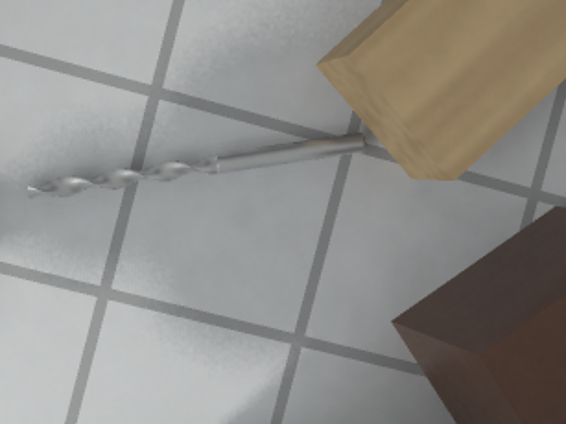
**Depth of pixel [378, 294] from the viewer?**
About 22.1 cm.

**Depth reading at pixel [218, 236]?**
About 21.2 cm.

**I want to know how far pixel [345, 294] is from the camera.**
About 21.9 cm.

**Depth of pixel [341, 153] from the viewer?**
About 21.5 cm.

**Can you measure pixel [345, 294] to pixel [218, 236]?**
About 2.7 cm.

